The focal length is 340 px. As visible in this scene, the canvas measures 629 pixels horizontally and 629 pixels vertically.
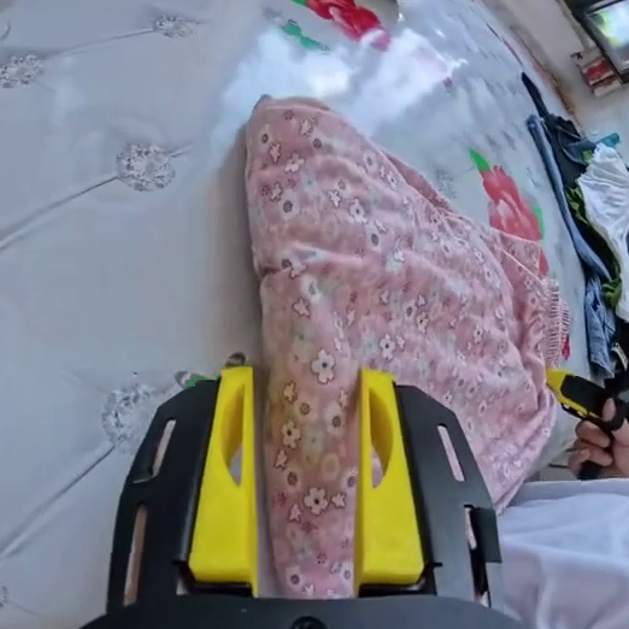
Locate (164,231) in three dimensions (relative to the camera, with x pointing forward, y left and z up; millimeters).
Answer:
(172, 80, 46)

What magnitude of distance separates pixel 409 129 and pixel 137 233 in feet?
1.034

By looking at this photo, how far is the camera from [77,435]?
0.407 feet

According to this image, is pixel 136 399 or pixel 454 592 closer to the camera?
pixel 454 592

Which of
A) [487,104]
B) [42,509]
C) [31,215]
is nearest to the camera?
[42,509]

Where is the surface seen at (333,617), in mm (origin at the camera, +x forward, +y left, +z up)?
(41, -3, -49)

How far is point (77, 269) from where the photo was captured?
143 mm

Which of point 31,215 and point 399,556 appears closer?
point 399,556

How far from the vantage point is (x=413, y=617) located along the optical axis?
0.132 feet

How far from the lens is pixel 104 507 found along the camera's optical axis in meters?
0.120

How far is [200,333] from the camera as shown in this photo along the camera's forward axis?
171 mm

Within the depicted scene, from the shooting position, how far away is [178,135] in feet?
0.628

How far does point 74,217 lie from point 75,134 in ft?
0.194

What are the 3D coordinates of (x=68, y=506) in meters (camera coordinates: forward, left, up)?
(0.111, 0.112, -0.081)

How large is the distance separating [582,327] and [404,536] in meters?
0.810

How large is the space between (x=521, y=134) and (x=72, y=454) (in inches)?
37.04

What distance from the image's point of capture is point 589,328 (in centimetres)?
63.2

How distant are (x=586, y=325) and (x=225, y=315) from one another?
32.40 inches

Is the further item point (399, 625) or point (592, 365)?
point (592, 365)

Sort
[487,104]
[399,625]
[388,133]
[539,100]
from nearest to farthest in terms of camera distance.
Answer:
[399,625] < [388,133] < [487,104] < [539,100]

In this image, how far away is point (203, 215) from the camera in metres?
0.186

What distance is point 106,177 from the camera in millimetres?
162
